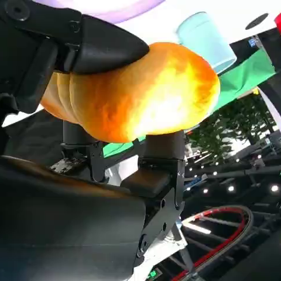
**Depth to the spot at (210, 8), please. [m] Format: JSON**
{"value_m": 0.379}

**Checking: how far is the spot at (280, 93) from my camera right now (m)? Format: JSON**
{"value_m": 1.182}

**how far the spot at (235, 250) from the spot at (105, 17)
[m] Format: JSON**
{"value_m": 4.340}

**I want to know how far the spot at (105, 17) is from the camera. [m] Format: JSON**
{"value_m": 0.248}

